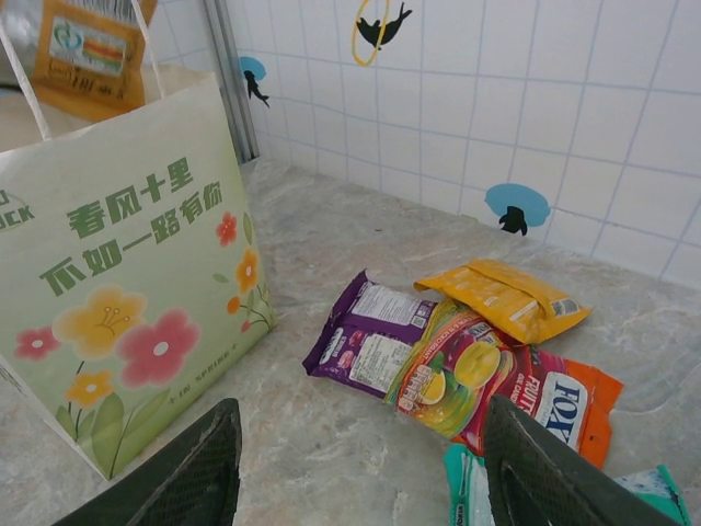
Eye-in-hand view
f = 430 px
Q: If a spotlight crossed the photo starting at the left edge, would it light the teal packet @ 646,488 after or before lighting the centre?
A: After
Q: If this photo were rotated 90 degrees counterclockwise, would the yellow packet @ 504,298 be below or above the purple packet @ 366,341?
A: Above
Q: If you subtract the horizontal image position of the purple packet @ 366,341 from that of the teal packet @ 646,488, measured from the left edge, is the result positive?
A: Yes
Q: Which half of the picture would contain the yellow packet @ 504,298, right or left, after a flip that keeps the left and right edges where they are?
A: Right
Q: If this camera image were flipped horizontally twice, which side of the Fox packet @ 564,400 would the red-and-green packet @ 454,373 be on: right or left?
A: Left
